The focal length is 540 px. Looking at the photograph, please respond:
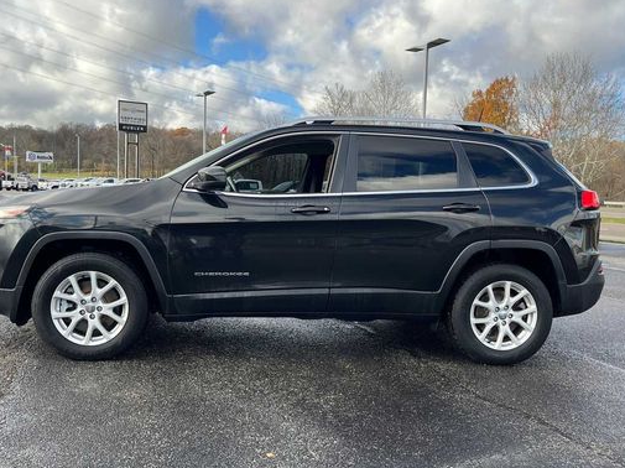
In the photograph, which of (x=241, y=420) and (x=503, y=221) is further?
(x=503, y=221)

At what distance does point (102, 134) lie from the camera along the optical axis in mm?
78479

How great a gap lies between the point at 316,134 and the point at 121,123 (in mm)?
33592

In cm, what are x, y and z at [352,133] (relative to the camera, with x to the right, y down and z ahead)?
(31, -79, 424)

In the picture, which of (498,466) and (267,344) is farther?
(267,344)

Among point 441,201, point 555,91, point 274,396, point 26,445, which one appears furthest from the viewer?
point 555,91

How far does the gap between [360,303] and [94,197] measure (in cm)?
215

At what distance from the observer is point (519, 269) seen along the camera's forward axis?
170 inches

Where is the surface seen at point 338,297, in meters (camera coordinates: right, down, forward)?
(0.19, 0.48, 4.07)

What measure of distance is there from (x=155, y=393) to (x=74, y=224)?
1375 mm

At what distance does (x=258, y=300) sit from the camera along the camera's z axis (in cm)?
399

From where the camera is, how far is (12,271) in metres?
3.90

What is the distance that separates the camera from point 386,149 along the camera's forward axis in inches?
168

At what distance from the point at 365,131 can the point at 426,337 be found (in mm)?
2070

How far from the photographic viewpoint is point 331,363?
13.9 feet

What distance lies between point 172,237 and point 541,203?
2.86 m

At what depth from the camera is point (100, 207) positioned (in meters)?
3.92

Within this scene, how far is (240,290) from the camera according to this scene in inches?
158

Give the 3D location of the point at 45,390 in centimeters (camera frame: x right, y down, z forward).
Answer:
(-176, 103, 346)

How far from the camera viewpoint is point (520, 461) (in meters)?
2.86

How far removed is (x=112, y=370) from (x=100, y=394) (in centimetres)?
43

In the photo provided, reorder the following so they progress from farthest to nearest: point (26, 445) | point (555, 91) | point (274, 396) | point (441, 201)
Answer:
point (555, 91) → point (441, 201) → point (274, 396) → point (26, 445)

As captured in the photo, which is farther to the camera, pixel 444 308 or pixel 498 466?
pixel 444 308
